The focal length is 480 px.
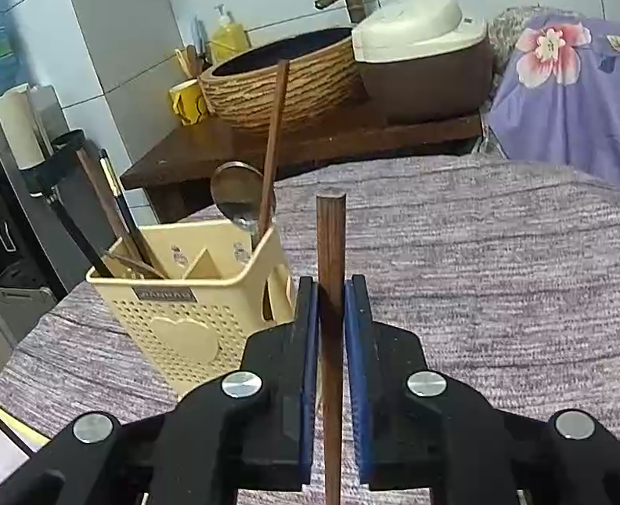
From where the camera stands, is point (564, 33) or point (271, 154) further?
point (564, 33)

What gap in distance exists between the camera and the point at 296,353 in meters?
0.091

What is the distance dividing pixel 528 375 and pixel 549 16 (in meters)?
0.699

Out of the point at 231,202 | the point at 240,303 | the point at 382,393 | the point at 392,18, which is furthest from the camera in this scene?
the point at 392,18

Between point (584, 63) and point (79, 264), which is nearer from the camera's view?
point (584, 63)

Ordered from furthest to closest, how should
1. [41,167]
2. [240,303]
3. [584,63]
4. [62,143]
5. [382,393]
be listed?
[62,143] → [41,167] → [584,63] → [240,303] → [382,393]

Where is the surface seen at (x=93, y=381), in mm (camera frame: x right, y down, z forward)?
(-233, 147, 474)

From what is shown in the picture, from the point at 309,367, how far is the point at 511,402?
289 mm

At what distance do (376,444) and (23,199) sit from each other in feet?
3.623

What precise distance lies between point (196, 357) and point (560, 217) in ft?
1.254

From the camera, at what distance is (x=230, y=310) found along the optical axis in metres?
0.301

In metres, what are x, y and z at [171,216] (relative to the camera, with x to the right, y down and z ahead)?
(-0.357, -0.086, 1.202)

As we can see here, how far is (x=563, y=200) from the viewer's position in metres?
0.479

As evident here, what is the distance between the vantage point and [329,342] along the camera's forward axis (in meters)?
0.128

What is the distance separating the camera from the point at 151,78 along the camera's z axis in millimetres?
1165

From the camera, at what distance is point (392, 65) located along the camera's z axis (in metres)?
0.730

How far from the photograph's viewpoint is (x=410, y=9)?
2.436 feet

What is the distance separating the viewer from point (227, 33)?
3.876ft

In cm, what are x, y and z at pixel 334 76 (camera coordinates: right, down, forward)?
(4.7, -33.8, 88.4)

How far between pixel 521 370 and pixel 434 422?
0.309 metres

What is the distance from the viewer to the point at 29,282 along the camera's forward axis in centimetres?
106.8

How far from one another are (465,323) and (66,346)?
1.513 feet

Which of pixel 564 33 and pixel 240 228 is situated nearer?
pixel 240 228
